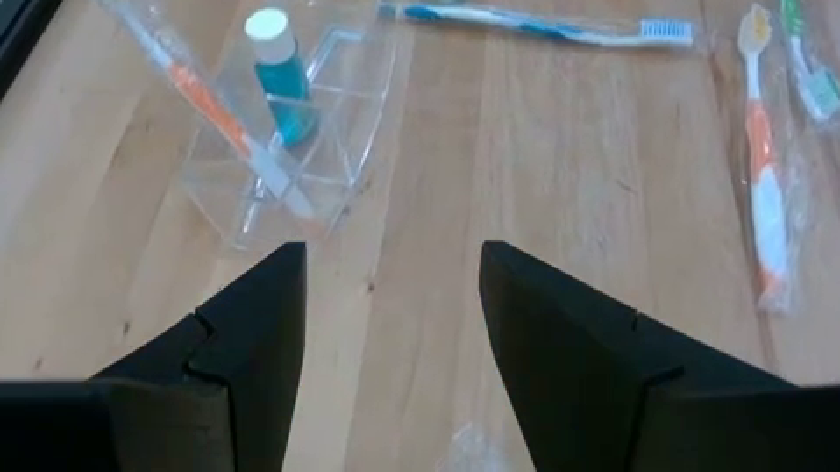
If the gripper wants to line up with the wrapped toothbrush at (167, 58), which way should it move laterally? left
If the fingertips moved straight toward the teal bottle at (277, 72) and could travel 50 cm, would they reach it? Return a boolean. true
